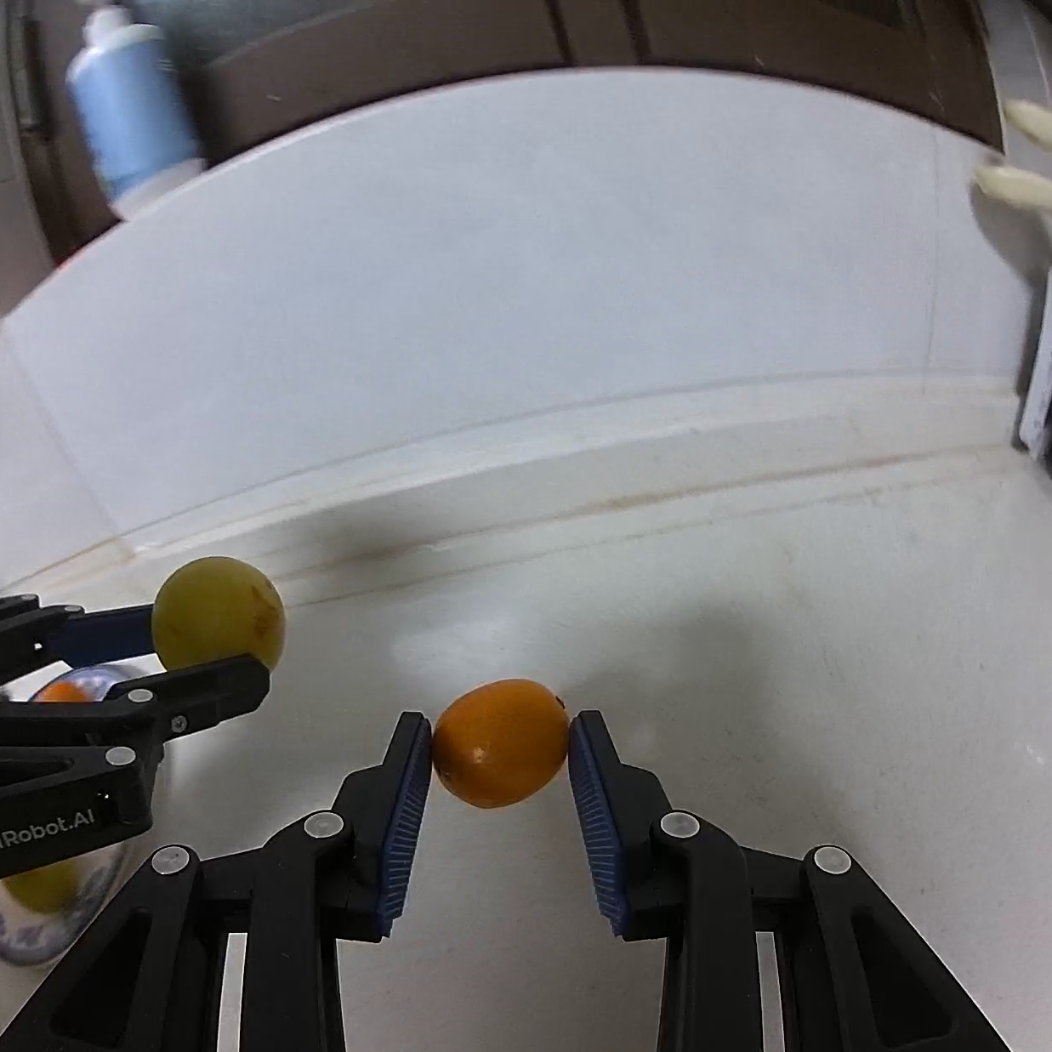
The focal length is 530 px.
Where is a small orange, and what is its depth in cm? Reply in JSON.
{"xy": [498, 742], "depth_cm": 11.5}
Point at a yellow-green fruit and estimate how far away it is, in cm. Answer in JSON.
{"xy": [219, 608], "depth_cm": 14.7}
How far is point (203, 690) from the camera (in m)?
0.115
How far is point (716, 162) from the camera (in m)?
0.185
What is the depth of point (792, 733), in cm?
18.9
